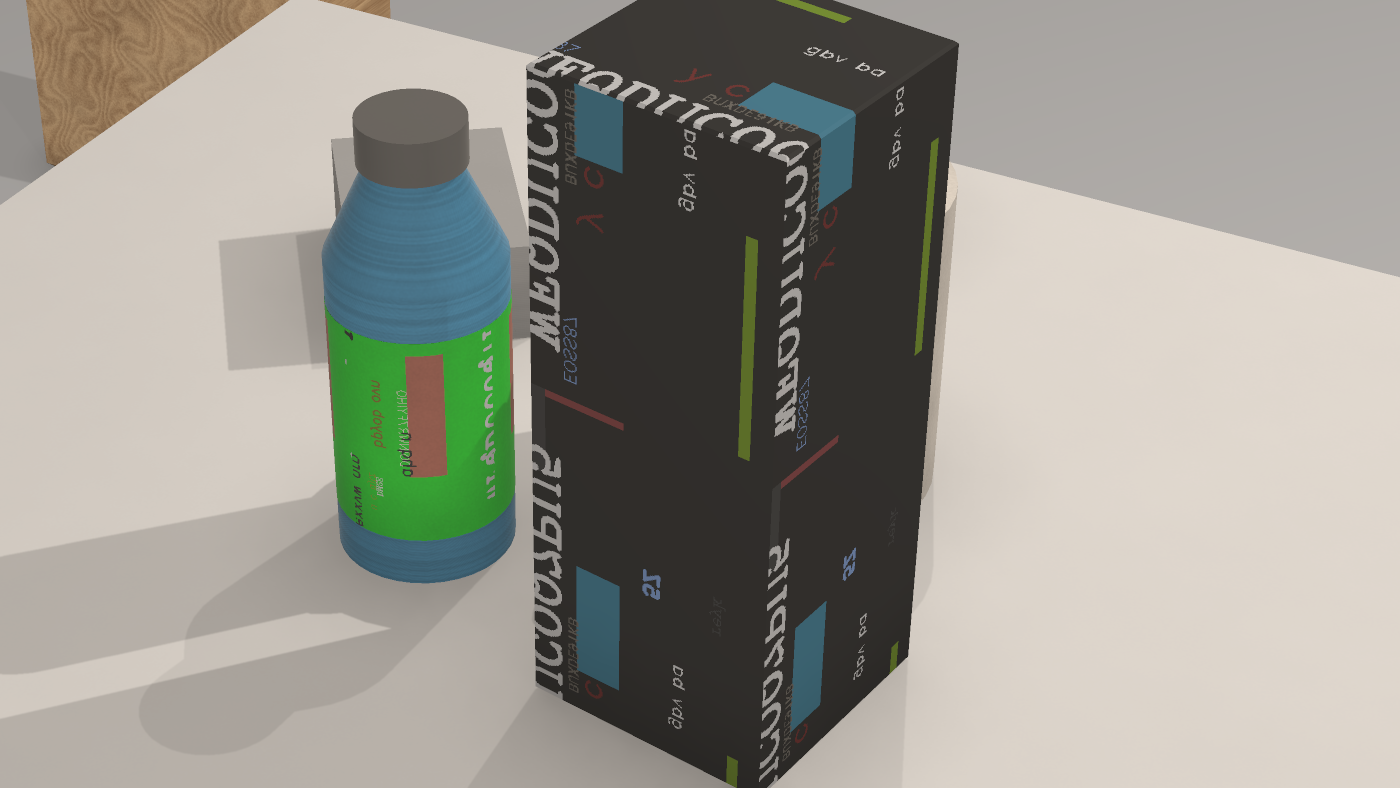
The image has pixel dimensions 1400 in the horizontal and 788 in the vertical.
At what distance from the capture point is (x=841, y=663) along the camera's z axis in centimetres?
71.6

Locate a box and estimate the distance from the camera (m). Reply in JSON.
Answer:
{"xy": [732, 365], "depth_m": 0.637}

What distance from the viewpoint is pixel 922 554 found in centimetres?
79.0

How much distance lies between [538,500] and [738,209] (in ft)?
0.398

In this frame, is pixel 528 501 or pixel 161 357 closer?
pixel 528 501

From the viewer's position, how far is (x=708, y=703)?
2.289 ft

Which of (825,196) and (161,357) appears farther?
(161,357)

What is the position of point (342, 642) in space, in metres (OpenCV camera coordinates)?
(-0.097, 0.067, 0.752)

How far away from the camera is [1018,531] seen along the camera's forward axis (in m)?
0.800

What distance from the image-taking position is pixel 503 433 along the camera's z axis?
0.763 metres

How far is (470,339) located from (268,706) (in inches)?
4.34

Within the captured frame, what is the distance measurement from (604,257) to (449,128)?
0.287ft

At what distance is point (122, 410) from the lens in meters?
0.840

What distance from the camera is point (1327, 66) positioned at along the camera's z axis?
2500 millimetres

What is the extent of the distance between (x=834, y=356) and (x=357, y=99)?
39.9 centimetres

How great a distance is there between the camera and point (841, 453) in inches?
26.46

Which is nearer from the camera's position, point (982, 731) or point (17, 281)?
point (982, 731)

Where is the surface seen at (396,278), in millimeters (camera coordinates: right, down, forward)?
(-79, -30, 720)
